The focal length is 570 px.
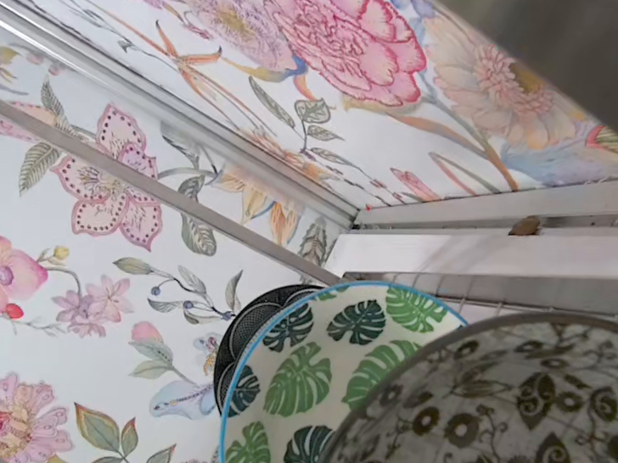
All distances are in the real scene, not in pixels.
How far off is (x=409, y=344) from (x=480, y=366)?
0.125 m

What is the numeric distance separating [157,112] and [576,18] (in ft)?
2.603

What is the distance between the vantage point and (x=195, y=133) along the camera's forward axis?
0.834 metres

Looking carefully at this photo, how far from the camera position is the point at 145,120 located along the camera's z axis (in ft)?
2.743

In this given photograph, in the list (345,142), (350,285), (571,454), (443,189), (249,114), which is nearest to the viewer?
(571,454)

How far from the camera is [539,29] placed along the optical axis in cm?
6.4

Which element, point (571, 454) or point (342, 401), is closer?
point (571, 454)

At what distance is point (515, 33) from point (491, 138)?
1.141ft

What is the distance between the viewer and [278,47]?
0.483 m

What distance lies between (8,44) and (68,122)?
109mm

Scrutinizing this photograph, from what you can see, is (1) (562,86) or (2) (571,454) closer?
(1) (562,86)

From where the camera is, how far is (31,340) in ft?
2.645

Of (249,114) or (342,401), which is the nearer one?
(342,401)

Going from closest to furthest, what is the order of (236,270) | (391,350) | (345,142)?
(391,350)
(345,142)
(236,270)

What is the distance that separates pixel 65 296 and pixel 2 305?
0.252 feet

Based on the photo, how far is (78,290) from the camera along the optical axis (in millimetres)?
818

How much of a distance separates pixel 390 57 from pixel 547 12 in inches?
13.23

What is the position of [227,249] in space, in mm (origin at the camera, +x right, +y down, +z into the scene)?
(-116, 29, 858)

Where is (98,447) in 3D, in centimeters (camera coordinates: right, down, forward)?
(-29.5, 29.1, 82.0)

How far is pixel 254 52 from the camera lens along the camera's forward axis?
519mm

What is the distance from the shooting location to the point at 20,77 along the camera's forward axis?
80.7 centimetres

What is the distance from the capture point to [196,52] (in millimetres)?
612

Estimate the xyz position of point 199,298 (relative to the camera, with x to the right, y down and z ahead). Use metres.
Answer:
(-0.155, 0.095, 0.850)
